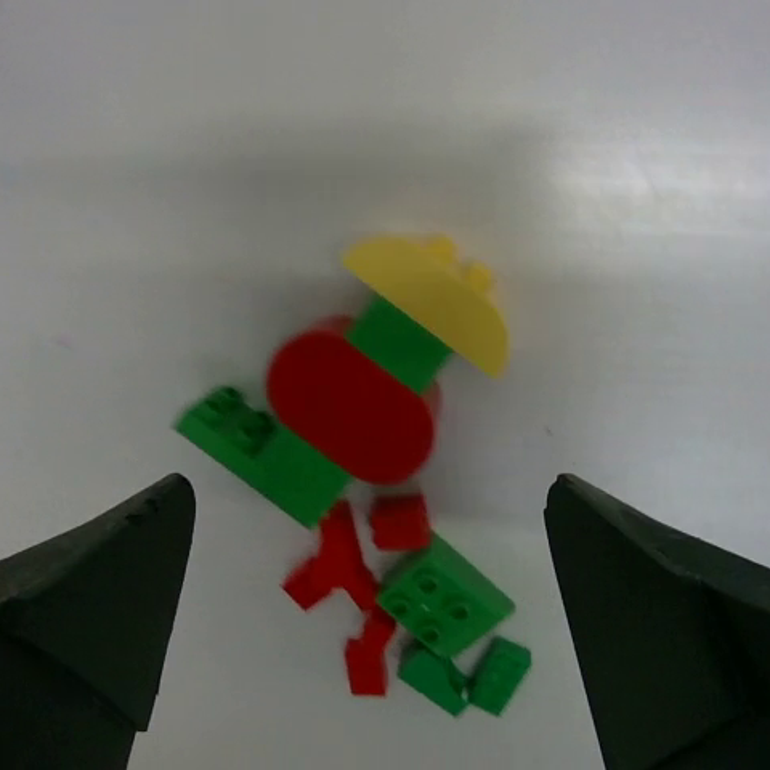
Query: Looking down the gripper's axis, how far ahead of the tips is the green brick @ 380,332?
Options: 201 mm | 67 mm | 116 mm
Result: 67 mm
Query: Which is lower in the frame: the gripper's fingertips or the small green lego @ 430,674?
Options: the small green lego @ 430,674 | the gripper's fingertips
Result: the small green lego @ 430,674
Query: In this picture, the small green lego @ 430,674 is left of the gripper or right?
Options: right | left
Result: right
